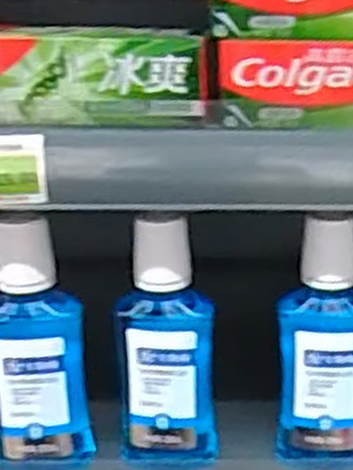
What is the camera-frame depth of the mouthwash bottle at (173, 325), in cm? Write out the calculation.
Opposite edges: (160, 215), (169, 465)
Physical size parallel to the image plane ≈ 17.1 cm
Size in pixels = √((169 - 160)² + (465 - 215)²) = 250 px
Focal length ≈ 810 px
Distance from the camera = focal length × physical size / size in pixels = 810 × 17.1 / 250 = 55.4 cm
